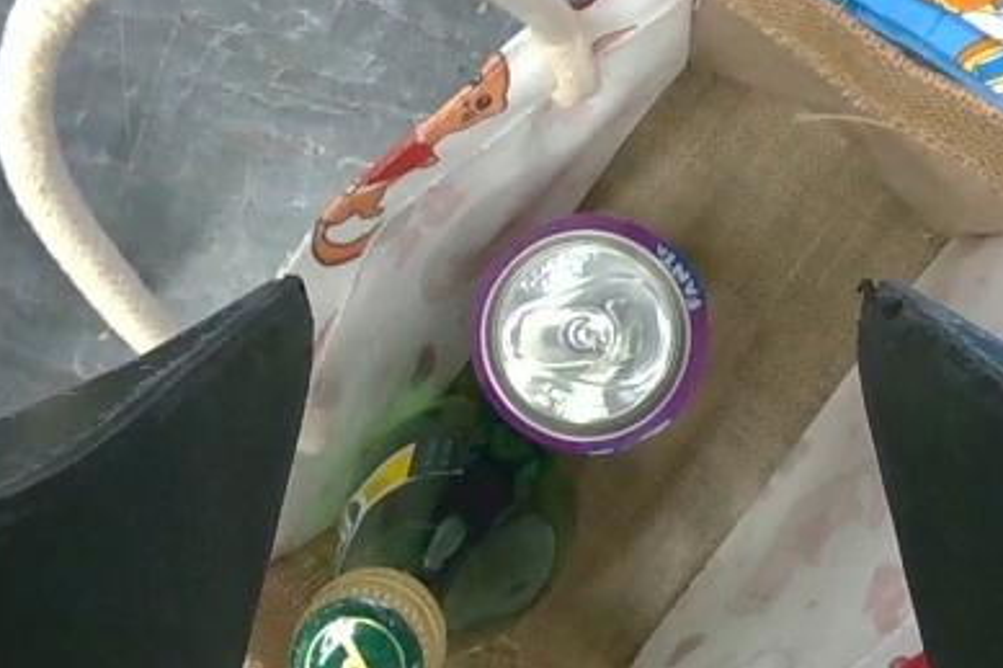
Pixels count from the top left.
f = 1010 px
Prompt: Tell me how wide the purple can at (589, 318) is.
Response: 6.2 centimetres

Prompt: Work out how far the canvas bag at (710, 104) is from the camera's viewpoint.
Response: 37.6 centimetres

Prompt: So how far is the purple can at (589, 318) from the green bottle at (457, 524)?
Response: 6.0 centimetres

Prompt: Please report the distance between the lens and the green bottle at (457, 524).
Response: 24.0 centimetres

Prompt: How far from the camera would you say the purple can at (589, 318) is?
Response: 25.9 centimetres

